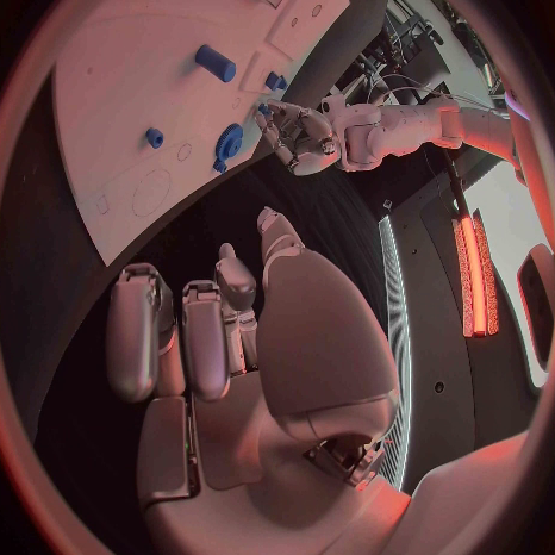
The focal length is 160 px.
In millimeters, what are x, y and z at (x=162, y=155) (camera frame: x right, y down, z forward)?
(-135, -116, 138)

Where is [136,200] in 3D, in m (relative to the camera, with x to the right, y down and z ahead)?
(-0.176, -0.077, 0.144)

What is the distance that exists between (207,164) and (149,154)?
0.137m

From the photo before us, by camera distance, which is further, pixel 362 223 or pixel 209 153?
pixel 362 223

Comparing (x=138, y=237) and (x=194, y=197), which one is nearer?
(x=138, y=237)

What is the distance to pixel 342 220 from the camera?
4.760 feet

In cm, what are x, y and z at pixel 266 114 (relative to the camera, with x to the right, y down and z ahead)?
(-1.8, -23.2, 22.9)

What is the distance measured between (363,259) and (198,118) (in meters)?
1.779

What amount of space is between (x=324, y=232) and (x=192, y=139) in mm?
1062

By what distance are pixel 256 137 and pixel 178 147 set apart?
9.47 inches

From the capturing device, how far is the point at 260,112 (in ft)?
0.752

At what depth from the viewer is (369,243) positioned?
1.924 metres

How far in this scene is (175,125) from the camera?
125 millimetres

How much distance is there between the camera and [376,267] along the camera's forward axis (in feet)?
6.160

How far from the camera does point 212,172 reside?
0.277 m

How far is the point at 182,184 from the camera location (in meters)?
0.218

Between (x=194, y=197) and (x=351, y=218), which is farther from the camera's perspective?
(x=351, y=218)

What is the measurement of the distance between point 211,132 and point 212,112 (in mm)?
32

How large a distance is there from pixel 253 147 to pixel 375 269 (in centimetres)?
195.1

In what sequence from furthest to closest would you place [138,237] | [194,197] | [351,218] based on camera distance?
[351,218]
[194,197]
[138,237]

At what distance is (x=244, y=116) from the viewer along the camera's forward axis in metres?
0.225

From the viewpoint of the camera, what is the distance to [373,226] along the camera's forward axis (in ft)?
7.842

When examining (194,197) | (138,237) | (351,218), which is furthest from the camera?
(351,218)
